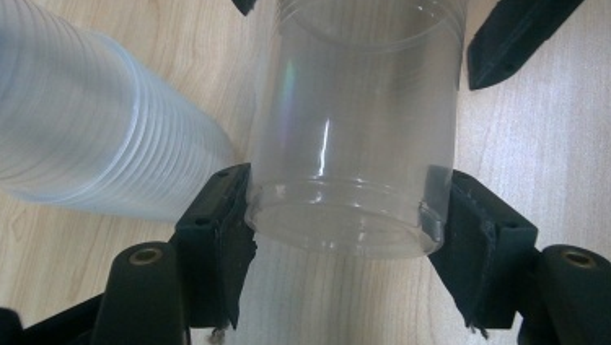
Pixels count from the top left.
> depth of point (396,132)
0.080 m.
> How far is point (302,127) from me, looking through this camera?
0.081 m.
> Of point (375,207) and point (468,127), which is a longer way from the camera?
Point (468,127).
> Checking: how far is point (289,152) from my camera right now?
0.081 m.
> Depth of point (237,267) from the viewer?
0.087 m.
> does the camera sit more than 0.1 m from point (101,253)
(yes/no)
Yes.
